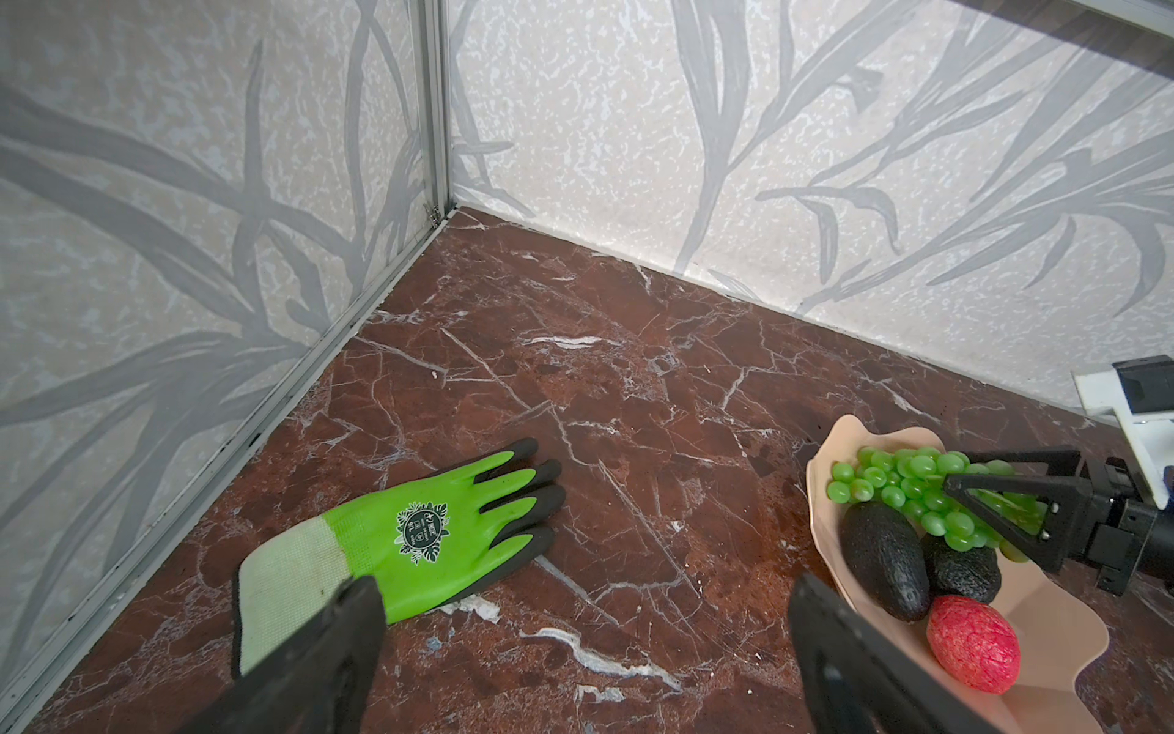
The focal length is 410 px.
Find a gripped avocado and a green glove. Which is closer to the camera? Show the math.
Gripped avocado: at (878, 539), depth ~ 36.4 cm
Green glove: at (442, 533), depth ~ 32.5 cm
Depths: 32.5 < 36.4
Closer to the camera: green glove
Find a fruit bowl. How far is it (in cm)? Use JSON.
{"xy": [1061, 630], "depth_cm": 34.4}
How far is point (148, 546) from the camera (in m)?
0.331
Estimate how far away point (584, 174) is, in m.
0.596
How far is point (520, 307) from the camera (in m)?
0.519
